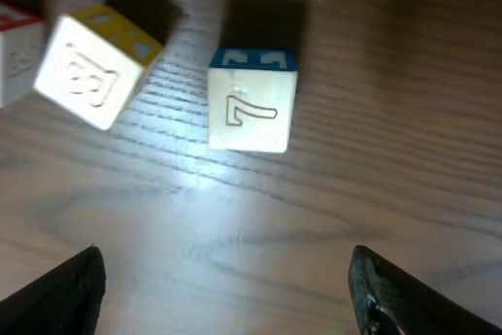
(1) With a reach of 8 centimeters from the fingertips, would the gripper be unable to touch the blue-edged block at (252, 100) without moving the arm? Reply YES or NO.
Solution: NO
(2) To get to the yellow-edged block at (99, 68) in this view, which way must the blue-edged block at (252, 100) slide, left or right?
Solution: left
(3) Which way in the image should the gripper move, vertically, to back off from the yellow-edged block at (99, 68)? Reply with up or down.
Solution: down
